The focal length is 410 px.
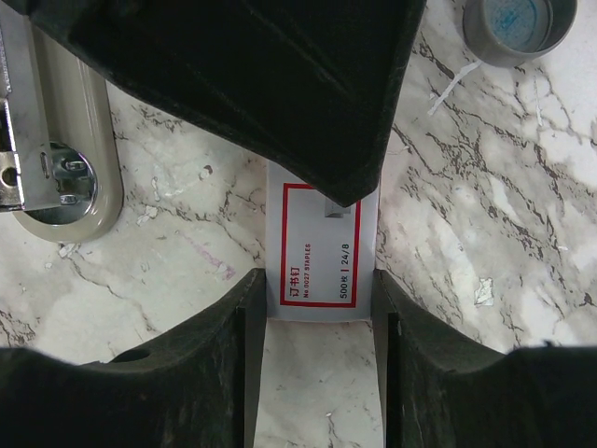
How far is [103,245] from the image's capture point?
0.16m

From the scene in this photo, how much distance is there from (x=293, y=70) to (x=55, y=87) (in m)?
0.10

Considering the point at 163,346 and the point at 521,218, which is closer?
the point at 163,346

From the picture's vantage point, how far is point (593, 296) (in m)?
0.15

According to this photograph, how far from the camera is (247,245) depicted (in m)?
0.15

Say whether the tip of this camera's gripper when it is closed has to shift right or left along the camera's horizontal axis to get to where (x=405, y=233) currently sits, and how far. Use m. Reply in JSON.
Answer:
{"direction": "right", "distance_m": 0.031}

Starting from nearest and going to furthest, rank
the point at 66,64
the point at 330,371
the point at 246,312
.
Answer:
the point at 246,312
the point at 66,64
the point at 330,371

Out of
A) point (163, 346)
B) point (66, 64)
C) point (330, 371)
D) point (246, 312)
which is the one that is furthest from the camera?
point (330, 371)

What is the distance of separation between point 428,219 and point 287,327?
0.07 meters

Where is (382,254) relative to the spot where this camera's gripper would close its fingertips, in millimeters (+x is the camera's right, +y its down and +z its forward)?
(23, -8, 3)

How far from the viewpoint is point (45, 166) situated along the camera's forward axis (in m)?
0.13

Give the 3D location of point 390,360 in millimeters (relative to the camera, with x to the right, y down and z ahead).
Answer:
(20, 29, 85)

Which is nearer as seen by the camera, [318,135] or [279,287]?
[318,135]

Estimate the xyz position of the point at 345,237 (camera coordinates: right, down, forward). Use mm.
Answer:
(16, 5, 139)

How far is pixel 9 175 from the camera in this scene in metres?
0.13

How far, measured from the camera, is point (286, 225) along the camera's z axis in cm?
14.0

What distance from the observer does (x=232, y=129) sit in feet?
0.28

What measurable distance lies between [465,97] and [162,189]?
11.6 cm

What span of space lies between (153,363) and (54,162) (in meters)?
0.10

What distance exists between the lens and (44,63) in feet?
0.45

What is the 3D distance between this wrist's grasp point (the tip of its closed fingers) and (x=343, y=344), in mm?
31

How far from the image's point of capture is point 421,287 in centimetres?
15.3

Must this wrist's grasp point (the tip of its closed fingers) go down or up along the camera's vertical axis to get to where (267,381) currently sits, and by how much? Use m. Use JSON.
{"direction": "down", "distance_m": 0.043}

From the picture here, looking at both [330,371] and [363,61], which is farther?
[330,371]

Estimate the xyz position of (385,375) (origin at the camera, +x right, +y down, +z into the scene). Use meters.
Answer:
(0.021, 0.037, 0.096)

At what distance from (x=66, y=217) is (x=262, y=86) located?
9.9cm
